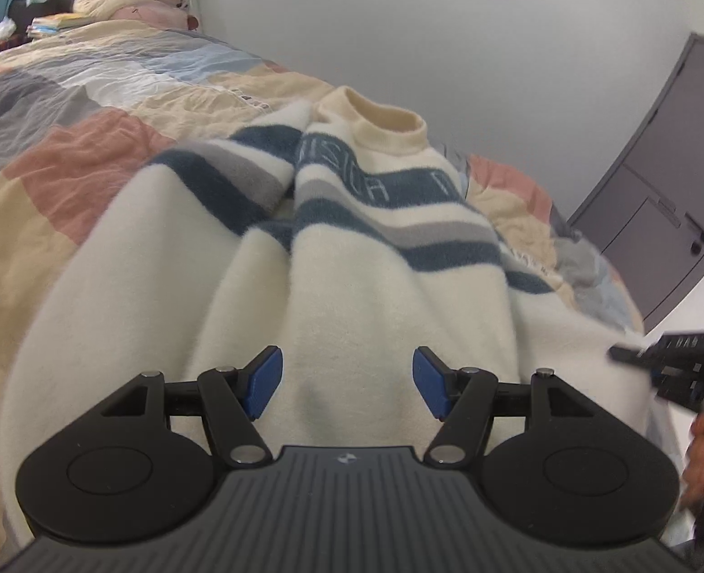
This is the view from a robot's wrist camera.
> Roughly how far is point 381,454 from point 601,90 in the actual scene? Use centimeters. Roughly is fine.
~201 centimeters
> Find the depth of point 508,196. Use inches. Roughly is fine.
~25 inches
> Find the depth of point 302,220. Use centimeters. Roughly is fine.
~24 centimeters
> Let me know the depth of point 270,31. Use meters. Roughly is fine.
~1.32 meters
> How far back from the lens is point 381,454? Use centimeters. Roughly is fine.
~6 centimeters
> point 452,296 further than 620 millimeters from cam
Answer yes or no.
no
